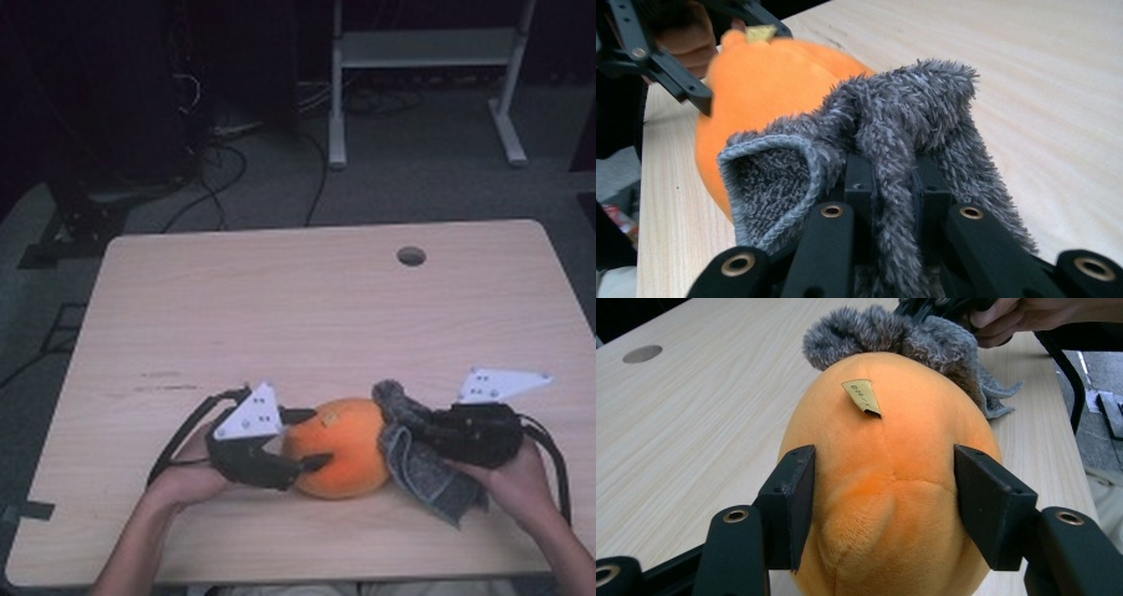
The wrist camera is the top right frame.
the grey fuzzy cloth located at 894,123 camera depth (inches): 3.5
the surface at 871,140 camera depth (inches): 3.4
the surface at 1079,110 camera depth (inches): 8.4
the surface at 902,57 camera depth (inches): 12.7
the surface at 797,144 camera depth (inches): 3.3
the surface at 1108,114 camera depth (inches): 8.1
